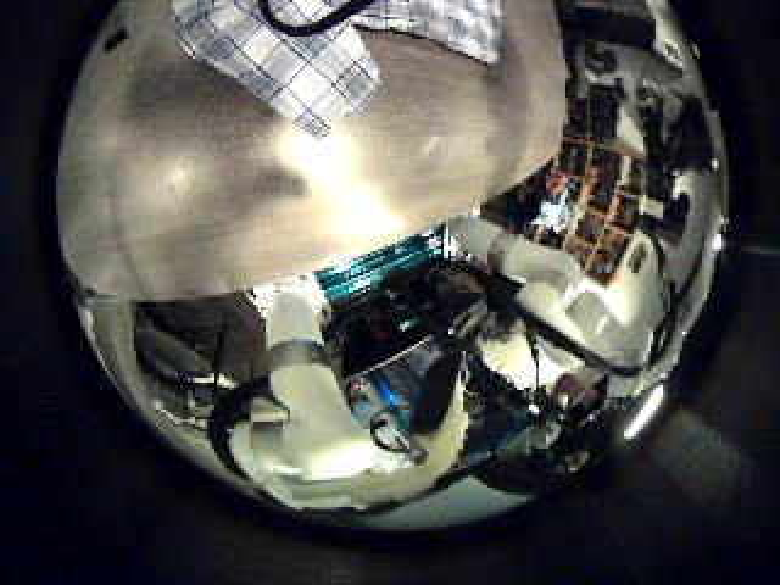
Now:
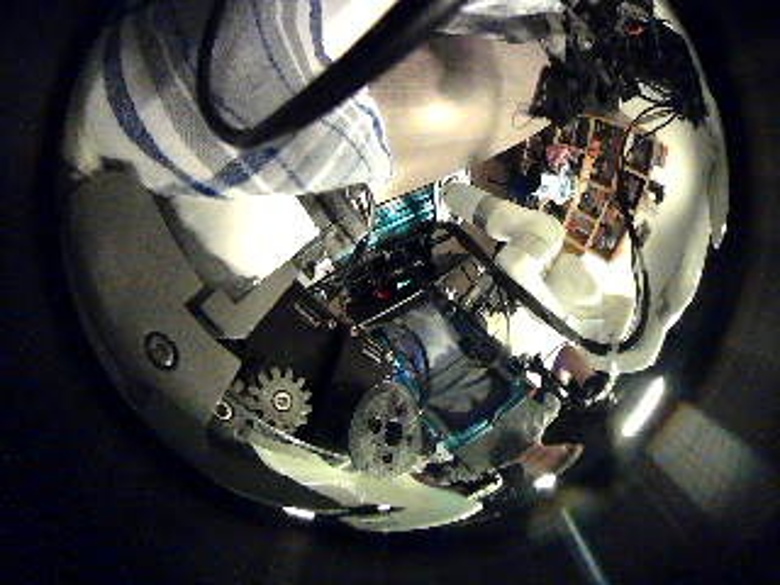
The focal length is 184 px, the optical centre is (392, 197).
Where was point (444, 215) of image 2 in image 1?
[453, 251]
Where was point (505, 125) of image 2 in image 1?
[520, 158]
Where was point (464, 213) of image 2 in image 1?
[478, 250]
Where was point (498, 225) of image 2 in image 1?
[516, 262]
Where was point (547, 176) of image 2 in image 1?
[547, 204]
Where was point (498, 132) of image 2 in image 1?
[513, 166]
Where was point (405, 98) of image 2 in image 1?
[429, 127]
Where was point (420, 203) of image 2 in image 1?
[426, 239]
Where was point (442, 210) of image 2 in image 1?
[451, 246]
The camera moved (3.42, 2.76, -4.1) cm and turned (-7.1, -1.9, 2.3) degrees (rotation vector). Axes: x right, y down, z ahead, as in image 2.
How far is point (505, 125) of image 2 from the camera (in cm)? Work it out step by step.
Same point in image 1: (520, 158)
Lens distortion: too large to triangulate
Depth ≈ 41.7 cm
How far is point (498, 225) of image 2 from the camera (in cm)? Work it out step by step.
Same point in image 1: (516, 262)
Lens distortion: too large to triangulate
Depth ≈ 36.7 cm
